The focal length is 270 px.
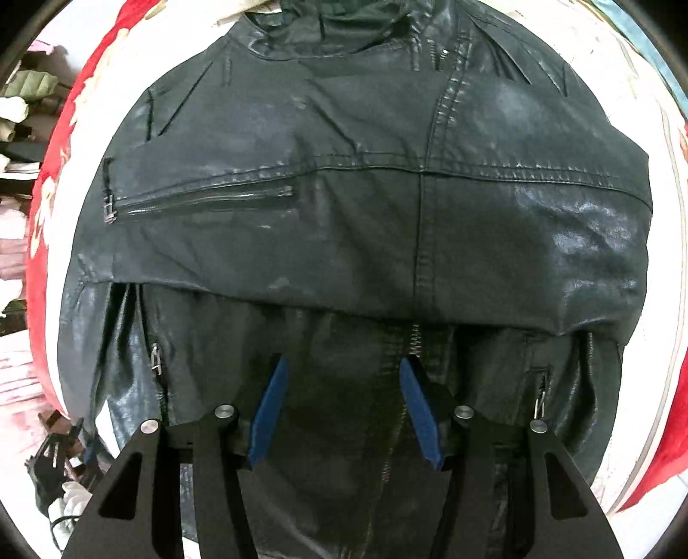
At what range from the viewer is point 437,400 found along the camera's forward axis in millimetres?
84

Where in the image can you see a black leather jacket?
(366, 207)

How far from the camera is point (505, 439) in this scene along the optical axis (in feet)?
0.205

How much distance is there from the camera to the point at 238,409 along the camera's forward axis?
7.9cm

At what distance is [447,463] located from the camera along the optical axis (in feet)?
0.200

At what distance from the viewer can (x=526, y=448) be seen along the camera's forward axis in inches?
2.20

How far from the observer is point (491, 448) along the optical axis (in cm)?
5.7

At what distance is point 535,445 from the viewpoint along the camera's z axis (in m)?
0.054
